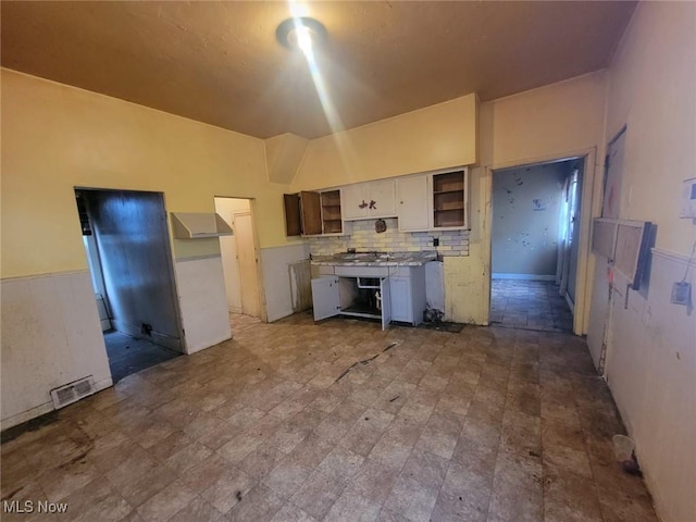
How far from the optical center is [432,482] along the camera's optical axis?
1584 mm

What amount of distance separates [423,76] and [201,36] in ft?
6.60

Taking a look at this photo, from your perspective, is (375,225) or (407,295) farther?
(375,225)

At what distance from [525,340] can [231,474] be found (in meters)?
3.27

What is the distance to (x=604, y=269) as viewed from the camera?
2.66 meters

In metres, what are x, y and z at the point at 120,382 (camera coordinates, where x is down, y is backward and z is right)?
(1.28, -2.93, -2.41)

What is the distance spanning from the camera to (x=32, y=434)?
2205 millimetres

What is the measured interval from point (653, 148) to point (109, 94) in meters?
4.45

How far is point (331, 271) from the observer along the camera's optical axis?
4395 mm

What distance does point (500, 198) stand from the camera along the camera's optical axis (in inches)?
259

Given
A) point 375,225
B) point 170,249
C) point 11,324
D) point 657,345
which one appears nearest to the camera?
point 657,345

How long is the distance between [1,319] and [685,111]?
184 inches

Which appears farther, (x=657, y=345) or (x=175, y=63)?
(x=175, y=63)

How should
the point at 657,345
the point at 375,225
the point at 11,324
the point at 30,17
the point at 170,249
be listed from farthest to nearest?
the point at 375,225 > the point at 170,249 > the point at 11,324 > the point at 30,17 > the point at 657,345

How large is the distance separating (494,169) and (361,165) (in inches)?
71.6

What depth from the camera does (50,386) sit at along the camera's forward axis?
2.48 meters

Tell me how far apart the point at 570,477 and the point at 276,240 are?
4.25 m

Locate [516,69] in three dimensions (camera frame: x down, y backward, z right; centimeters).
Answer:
(-191, -275, 167)

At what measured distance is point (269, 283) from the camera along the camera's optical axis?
453cm

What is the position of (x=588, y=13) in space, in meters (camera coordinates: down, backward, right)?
(-1.81, -2.02, 1.76)

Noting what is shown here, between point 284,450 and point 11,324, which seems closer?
point 284,450

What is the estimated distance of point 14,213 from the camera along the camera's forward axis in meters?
2.29

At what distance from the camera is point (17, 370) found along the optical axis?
2.32 metres
